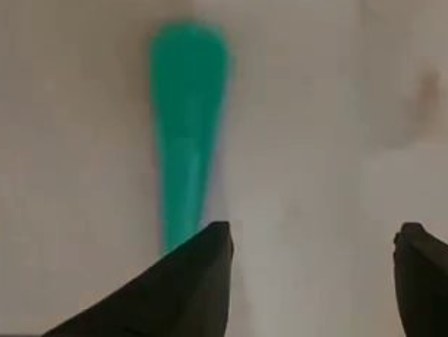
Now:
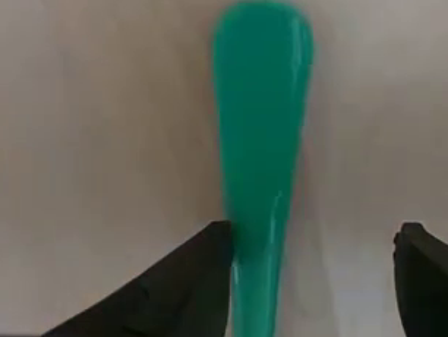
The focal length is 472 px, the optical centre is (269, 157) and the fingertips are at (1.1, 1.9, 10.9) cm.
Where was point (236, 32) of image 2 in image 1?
[170, 50]
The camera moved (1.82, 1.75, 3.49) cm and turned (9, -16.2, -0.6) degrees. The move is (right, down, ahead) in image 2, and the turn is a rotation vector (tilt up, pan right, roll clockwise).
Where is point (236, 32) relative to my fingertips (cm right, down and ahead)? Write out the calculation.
In image 1: (170, 50)
Lens distortion: small
With the camera's turn undone = (170, 50) rotated by (-9, 16.2, 0.6) degrees = (307, 127)
Shift in y = 127 - 32 = 95 px
Pixels from centre = 127 - 157 = -30 px
Depth = (focal length * move down - pixels from centre * move ahead) / shift = (472 * 1.75 - (-30) * 3.49) / 95 = (826 - (-104.7)) / 95 = 930.7 / 95 = 9.8 cm
Right of the camera = (x - centre x) * depth / focal length = (236 - 269) * 9.8 / 472 = -0.7 cm
Down from the camera = (y - centre y) * depth / focal length = (32 - 157) * 9.8 / 472 = -2.6 cm
Offset = (right, down, depth) - fingertips = (-0.7, -2.6, 9.8) - (1.1, 1.9, 10.9) = (-1.8, -4.5, -1.1) cm
Between the fingers? no
